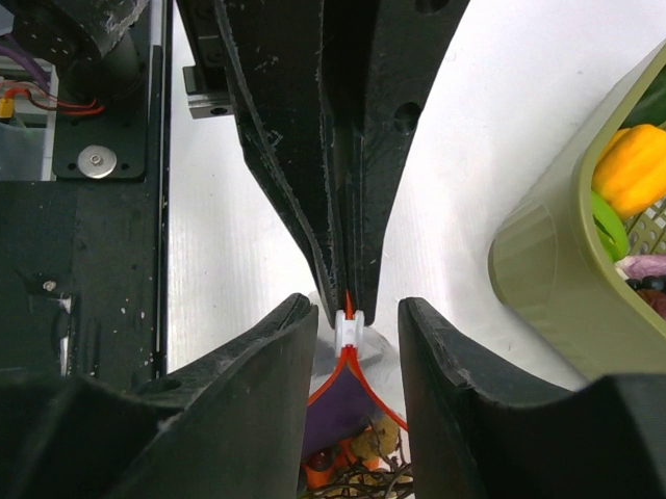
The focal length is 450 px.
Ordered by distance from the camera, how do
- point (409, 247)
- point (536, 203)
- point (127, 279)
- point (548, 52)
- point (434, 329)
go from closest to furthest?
point (434, 329) < point (536, 203) < point (127, 279) < point (409, 247) < point (548, 52)

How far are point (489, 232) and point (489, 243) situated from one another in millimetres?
12

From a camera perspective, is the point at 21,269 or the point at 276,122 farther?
the point at 21,269

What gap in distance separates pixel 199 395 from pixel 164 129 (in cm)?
39.3

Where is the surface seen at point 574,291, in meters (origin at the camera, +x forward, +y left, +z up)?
(0.299, -0.168, -0.029)

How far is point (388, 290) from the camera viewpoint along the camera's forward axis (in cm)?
41.0

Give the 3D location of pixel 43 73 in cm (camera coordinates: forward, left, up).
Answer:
(40.5, 25.2, 15.4)

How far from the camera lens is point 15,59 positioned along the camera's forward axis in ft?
1.316

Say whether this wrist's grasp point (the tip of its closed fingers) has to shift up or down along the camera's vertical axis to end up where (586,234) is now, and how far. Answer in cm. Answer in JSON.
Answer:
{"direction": "up", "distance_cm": 2.7}

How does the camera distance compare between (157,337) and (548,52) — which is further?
(548,52)

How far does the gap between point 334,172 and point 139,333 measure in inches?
11.76

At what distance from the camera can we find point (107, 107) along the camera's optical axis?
40.2 cm

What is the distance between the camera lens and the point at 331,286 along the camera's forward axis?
0.484 feet

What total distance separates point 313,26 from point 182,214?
32.8 cm

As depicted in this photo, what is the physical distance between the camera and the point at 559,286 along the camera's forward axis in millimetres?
314

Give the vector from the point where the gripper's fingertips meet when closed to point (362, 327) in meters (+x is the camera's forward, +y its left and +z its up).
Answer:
(0.003, -0.002, -0.009)

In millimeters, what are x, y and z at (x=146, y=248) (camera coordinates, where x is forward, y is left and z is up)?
(385, 155, 0)

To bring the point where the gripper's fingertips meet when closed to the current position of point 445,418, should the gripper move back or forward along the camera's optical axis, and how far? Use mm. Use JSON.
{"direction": "back", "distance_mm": 71}

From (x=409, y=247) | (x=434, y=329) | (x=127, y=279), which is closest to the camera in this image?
(x=434, y=329)

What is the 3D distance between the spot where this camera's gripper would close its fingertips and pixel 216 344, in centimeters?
25.6

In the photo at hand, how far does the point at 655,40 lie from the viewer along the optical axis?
54.6 centimetres

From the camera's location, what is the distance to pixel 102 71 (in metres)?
0.362

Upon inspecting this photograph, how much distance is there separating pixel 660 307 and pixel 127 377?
407 mm

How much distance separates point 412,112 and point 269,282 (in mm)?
292

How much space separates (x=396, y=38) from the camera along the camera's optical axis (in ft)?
0.331

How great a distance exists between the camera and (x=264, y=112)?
0.110 m

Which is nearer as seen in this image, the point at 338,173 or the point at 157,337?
the point at 338,173
